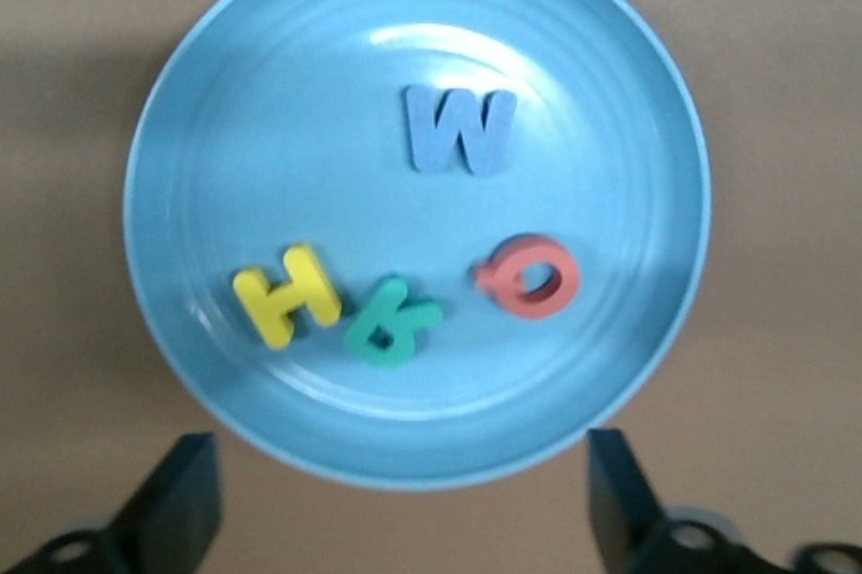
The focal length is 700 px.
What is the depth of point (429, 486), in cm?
25.6
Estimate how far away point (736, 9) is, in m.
0.26
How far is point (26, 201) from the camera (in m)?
0.24
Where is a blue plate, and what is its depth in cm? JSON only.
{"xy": [271, 145], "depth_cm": 24.2}
